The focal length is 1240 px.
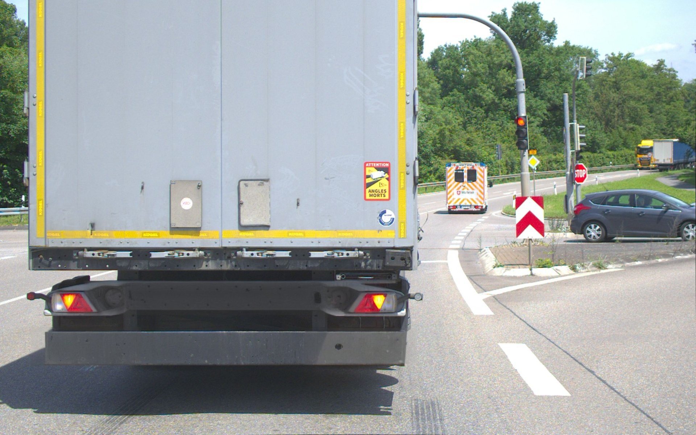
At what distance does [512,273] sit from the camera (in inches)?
858

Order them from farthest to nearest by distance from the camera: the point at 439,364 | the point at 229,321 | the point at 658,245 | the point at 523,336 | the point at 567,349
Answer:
the point at 658,245, the point at 523,336, the point at 567,349, the point at 439,364, the point at 229,321

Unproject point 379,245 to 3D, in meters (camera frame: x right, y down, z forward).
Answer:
(0.22, 0.21, 8.01)

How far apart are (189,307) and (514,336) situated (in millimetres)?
5605

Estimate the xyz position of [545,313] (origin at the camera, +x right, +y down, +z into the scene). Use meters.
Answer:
(2.50, 1.25, 15.61)

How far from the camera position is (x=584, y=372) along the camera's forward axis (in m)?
10.5

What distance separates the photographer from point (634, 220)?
112 feet

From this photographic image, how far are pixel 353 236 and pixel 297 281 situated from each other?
18.7ft

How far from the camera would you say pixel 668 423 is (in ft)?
26.7

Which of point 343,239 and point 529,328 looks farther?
point 529,328

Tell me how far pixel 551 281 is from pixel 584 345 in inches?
321

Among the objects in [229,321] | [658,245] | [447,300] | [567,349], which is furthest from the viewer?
[658,245]

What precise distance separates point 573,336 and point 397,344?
17.2 ft

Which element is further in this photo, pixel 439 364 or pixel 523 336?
pixel 523 336

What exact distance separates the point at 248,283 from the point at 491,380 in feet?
12.9

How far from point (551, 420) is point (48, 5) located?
427 cm

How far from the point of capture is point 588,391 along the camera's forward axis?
30.9 ft

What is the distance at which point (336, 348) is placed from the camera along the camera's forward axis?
8113 mm

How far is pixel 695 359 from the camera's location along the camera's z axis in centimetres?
1133

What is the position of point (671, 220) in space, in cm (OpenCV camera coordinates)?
(882, 21, 3358)

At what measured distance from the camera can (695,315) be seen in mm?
15036

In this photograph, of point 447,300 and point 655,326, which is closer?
point 655,326

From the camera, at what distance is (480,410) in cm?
860
